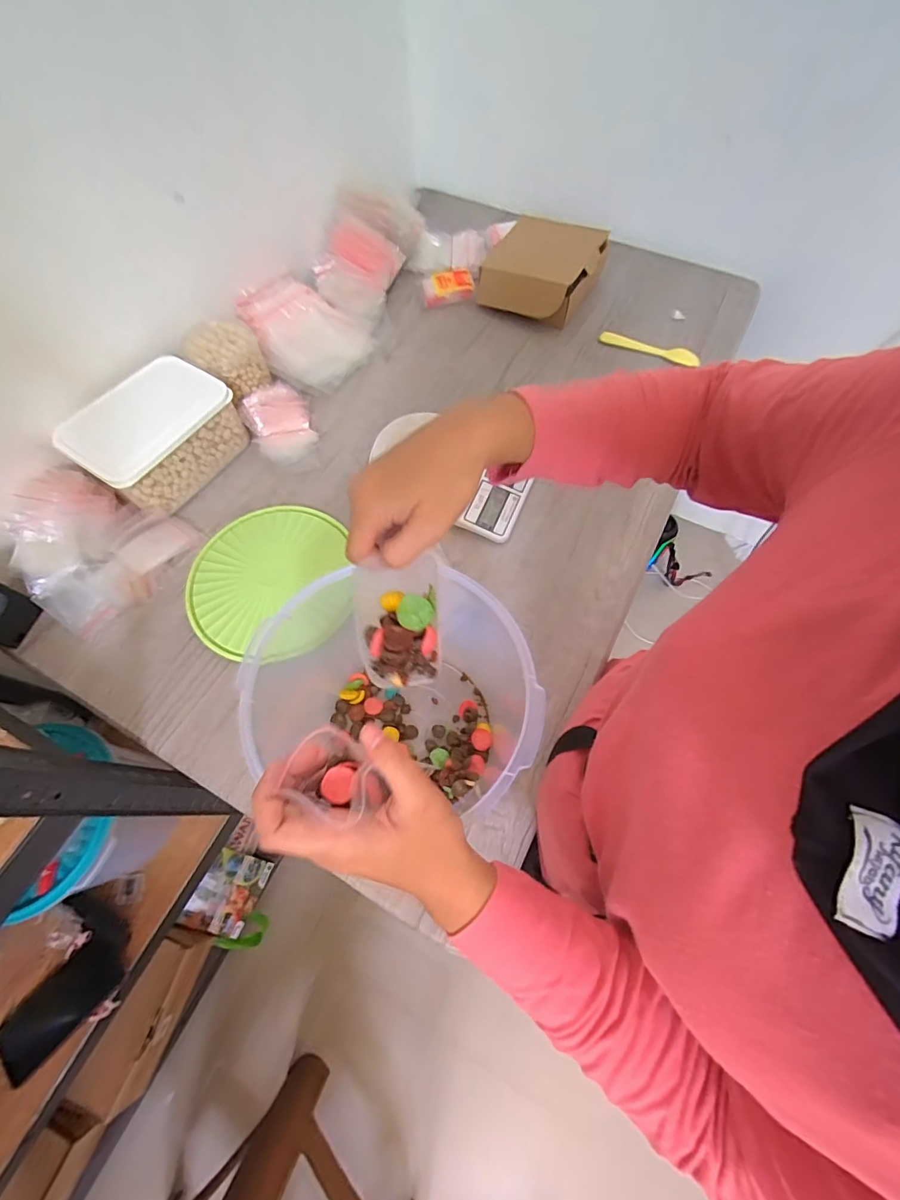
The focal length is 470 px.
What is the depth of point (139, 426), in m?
0.559
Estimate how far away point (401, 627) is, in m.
0.277
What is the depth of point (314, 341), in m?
0.689
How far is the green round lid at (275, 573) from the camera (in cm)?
56.7
